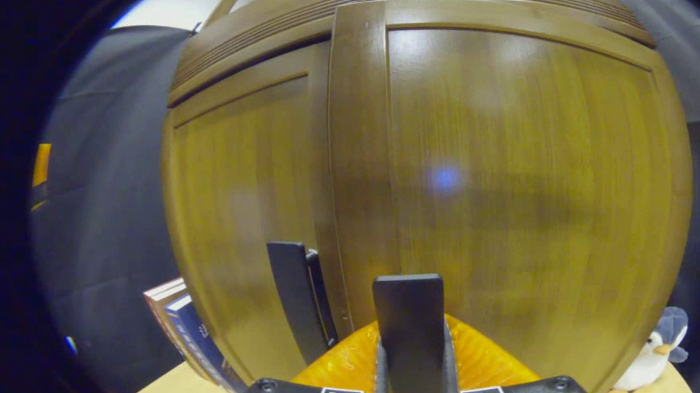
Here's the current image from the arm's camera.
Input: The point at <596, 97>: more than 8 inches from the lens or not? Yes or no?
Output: No.
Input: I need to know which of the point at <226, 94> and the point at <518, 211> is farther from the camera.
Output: The point at <226, 94>.
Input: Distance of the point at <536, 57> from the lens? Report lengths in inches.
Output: About 4.3 inches.
